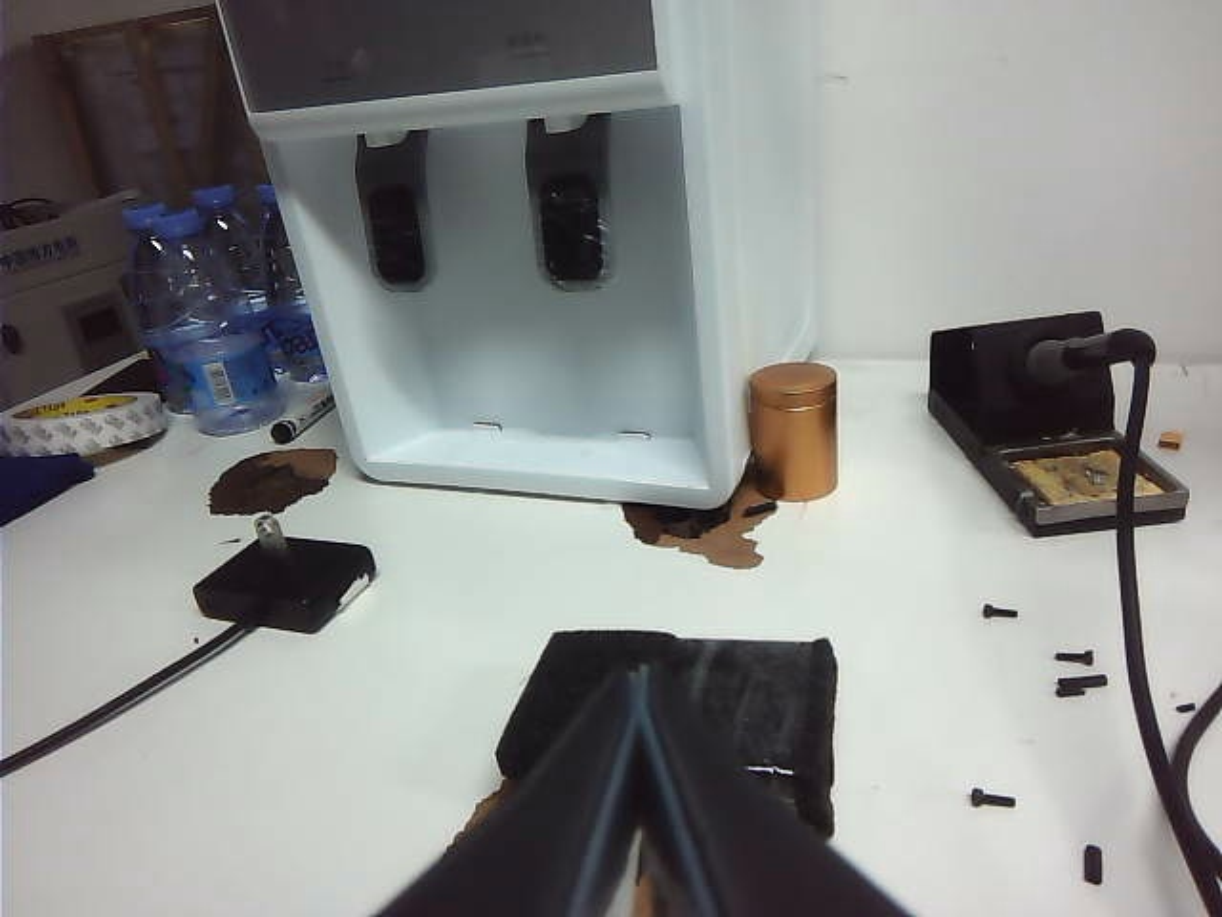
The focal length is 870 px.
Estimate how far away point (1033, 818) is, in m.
0.280
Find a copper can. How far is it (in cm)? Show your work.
Pixel: (791, 411)
Edges: (791, 363), (794, 499)
Size in pixels = sqrt((794 - 791)^2 + (499 - 363)^2) = 136 px
Real size ≈ 7.4 cm
Depth = focal length * real size / size in pixels = 870 * 7.4 / 136 = 47.3 cm
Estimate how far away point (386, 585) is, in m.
0.443
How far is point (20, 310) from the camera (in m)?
1.491
